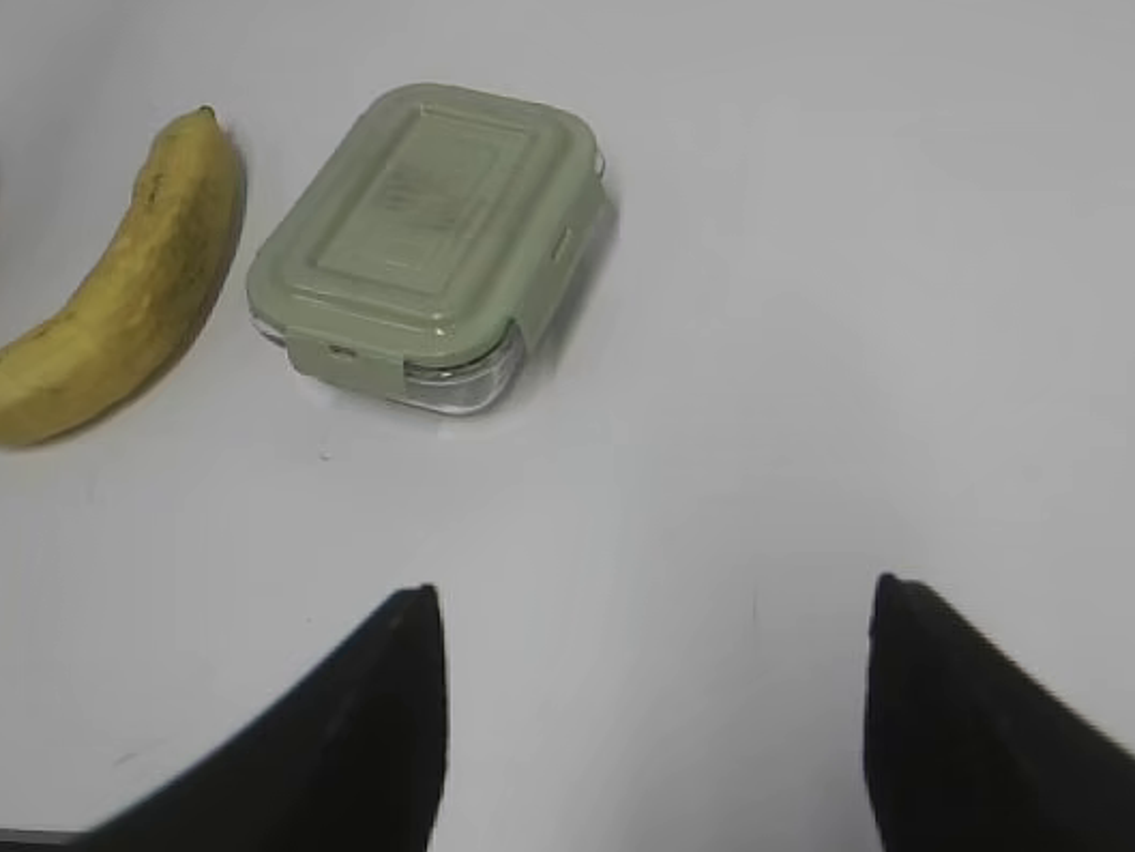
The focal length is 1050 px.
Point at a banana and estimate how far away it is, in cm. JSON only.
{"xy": [134, 316], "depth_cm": 40.9}
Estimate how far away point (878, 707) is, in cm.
11.5
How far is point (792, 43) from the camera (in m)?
0.556
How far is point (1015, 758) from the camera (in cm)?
8.2
